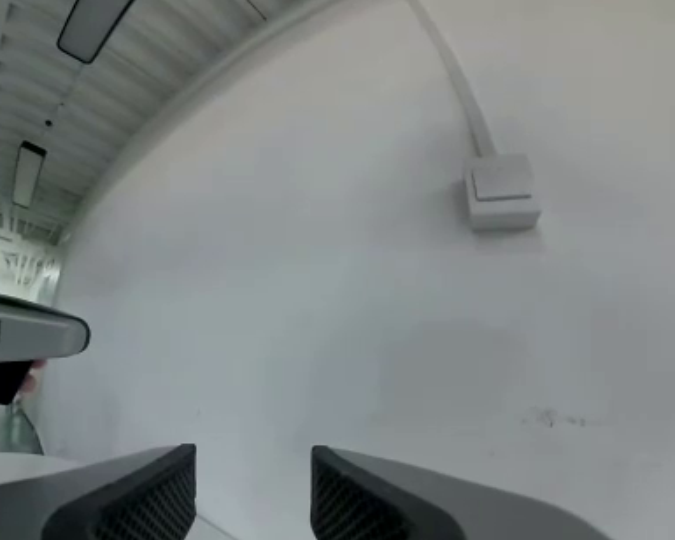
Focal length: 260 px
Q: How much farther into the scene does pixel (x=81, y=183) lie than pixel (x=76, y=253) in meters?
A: ~0.399 m.
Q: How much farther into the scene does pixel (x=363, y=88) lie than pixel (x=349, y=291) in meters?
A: ~0.141 m.
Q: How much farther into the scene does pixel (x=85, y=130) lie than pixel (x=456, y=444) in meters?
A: ~1.082 m.
